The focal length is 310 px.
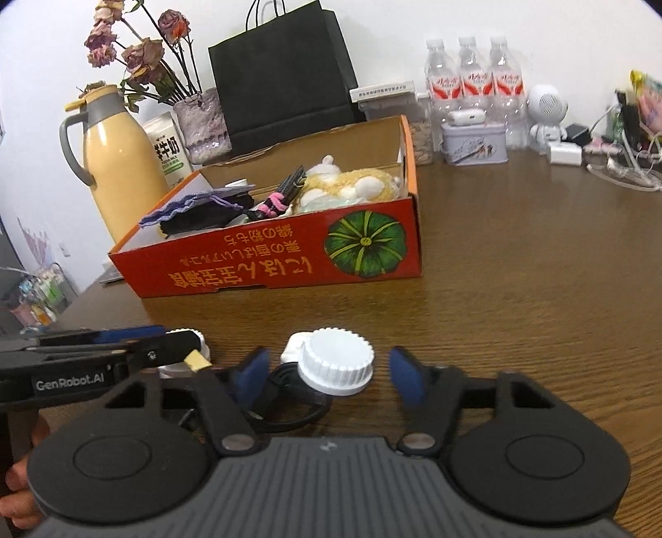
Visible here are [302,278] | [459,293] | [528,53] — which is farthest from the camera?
[528,53]

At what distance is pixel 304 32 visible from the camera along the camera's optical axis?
39.0cm

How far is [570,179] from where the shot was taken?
0.32 metres

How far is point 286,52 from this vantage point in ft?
1.38

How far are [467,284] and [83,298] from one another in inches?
21.94

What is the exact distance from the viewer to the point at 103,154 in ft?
1.19

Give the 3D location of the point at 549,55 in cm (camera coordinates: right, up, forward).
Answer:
(42.4, 42.8, 36.1)

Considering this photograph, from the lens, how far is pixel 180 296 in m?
0.30

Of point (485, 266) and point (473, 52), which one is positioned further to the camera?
point (473, 52)

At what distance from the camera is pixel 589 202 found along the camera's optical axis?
0.26 meters

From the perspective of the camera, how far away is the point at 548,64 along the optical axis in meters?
0.38

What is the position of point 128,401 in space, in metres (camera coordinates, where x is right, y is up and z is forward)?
(-0.057, -0.035, 0.069)

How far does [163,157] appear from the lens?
54.2cm

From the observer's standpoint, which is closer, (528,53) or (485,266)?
(485,266)

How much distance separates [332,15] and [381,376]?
0.59 meters

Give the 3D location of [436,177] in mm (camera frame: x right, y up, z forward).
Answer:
(154, 145, 414)

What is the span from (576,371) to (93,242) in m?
1.51

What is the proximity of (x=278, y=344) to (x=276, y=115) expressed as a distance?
0.45 meters

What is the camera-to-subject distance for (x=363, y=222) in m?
0.20

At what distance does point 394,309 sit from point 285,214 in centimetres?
14.1

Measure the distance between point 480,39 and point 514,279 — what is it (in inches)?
20.02

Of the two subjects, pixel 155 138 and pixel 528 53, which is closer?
pixel 528 53

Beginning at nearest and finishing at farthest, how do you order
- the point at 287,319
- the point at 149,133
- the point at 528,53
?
the point at 287,319 → the point at 528,53 → the point at 149,133
